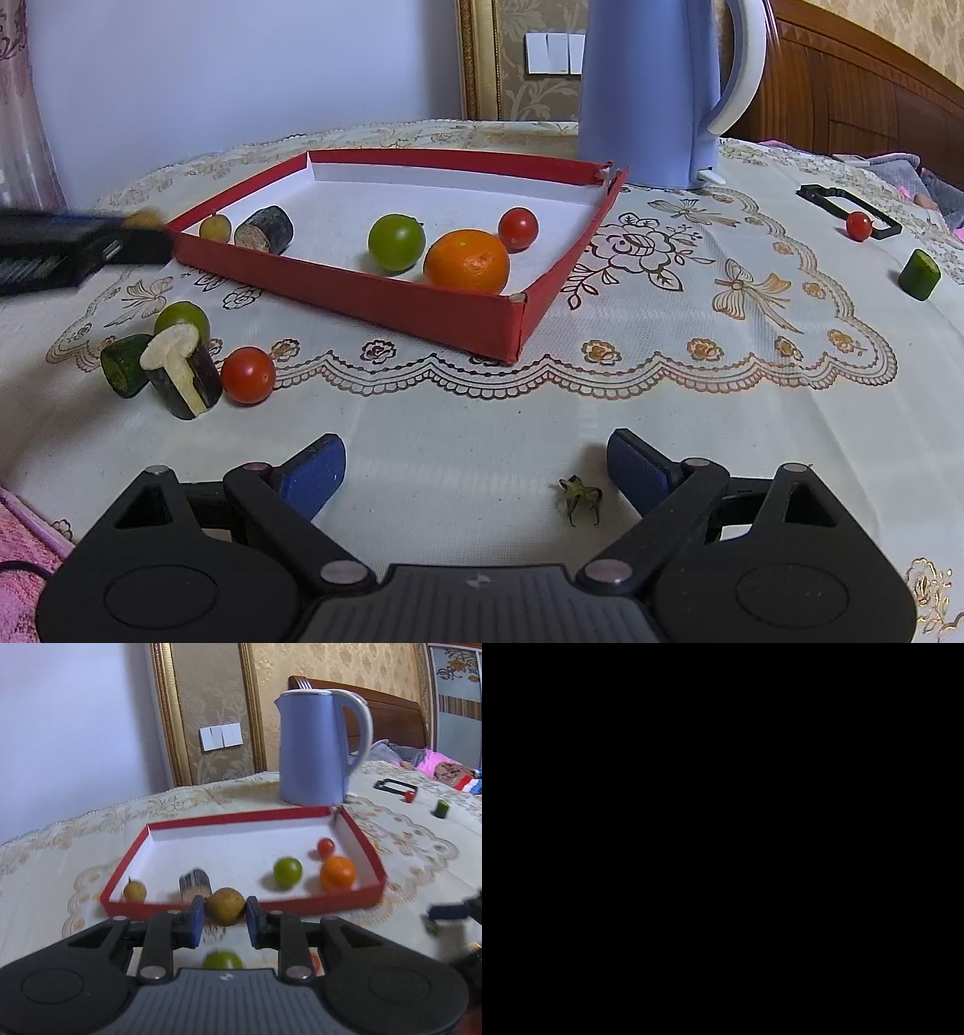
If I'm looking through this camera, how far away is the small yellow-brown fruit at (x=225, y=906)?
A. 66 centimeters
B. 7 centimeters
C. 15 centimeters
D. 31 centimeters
C
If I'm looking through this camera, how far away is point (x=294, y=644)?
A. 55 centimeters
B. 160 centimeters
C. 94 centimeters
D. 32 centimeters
C
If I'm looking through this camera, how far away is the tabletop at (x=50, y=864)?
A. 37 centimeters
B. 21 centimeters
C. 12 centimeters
A
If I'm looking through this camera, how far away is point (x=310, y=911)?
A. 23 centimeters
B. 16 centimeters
A
